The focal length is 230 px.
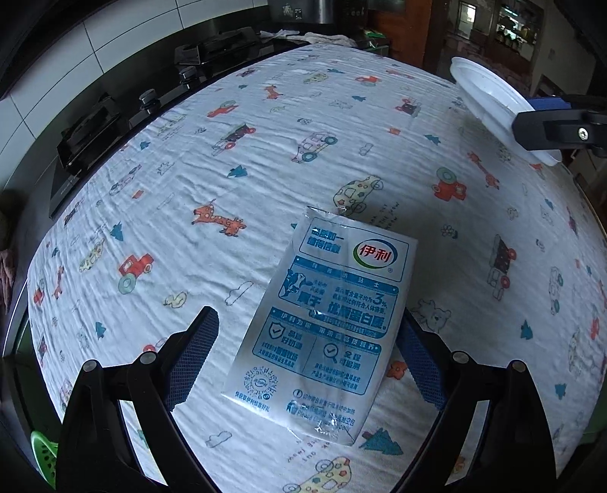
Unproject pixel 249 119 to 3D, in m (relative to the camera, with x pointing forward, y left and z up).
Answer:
(0.242, 0.067, 0.148)

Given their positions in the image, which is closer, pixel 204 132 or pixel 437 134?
pixel 437 134

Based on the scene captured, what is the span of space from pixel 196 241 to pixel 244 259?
4.6 centimetres

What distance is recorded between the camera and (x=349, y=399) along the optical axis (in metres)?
0.081

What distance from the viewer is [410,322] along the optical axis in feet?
0.308

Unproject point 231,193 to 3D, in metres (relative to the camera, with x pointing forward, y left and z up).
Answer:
(0.188, 0.063, 0.043)

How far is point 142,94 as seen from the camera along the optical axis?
13.18 inches

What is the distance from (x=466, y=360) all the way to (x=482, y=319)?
3.61 inches

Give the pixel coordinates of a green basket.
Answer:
(42, 455)

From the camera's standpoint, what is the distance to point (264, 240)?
0.542ft

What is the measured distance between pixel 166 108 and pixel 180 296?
381 mm

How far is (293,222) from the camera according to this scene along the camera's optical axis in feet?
0.559

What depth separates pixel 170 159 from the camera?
223 mm

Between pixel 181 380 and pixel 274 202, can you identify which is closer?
pixel 181 380

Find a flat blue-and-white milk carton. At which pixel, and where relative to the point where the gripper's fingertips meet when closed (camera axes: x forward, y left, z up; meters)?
[334, 322], offset (-0.033, -0.013, 0.001)

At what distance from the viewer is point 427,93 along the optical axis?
10.39 inches

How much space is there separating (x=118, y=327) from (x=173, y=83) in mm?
628

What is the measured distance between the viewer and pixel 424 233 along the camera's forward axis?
0.160 meters

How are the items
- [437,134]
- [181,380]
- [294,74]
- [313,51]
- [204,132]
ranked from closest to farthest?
1. [181,380]
2. [437,134]
3. [204,132]
4. [294,74]
5. [313,51]

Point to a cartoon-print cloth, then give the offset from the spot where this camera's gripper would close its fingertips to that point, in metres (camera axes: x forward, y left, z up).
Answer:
(228,190), offset (0.060, 0.067, 0.082)
